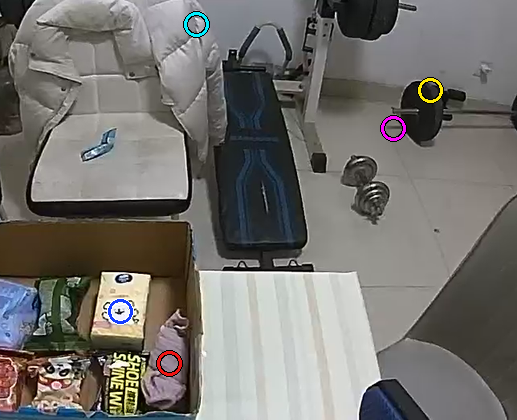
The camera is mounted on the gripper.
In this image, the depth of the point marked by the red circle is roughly 0.51 meters.
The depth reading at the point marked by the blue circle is 0.54 meters.
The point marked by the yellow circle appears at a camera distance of 2.06 meters.
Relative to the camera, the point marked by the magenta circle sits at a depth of 2.28 meters.
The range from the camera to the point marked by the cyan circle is 1.26 meters.
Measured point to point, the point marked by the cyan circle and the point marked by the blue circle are 0.94 meters apart.
